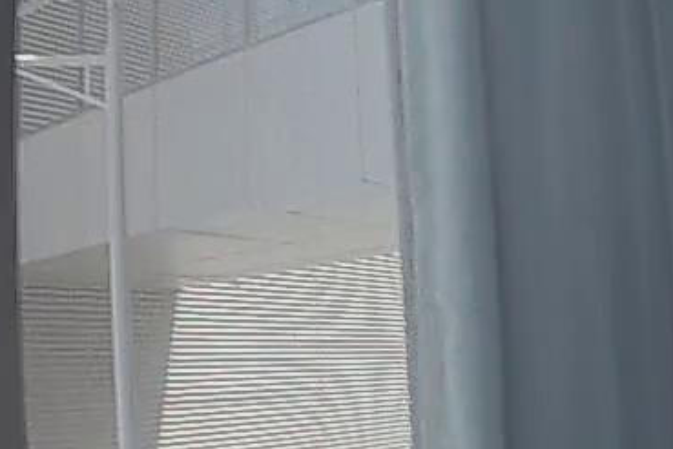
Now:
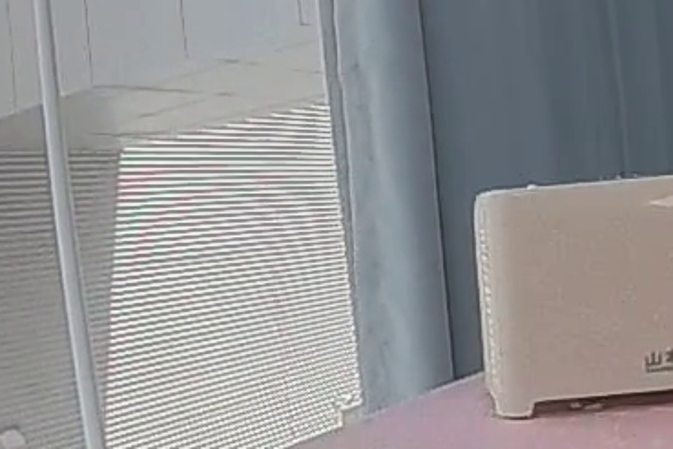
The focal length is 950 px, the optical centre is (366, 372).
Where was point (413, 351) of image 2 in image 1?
out of view
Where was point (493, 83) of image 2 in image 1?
[561, 319]
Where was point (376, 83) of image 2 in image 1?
[450, 320]
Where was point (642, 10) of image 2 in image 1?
out of view
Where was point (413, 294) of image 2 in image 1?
out of view
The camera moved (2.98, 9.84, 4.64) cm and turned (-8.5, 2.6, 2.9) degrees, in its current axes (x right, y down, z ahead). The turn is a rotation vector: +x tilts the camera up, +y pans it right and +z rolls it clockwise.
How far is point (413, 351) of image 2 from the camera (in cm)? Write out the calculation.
Same point in image 1: out of view, so can't triangulate
Depth by eye: about 111.8 cm
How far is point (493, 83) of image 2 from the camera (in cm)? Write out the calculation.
Same point in image 1: (561, 319)
Lens distortion: too large to triangulate
Depth by eye: about 110.9 cm
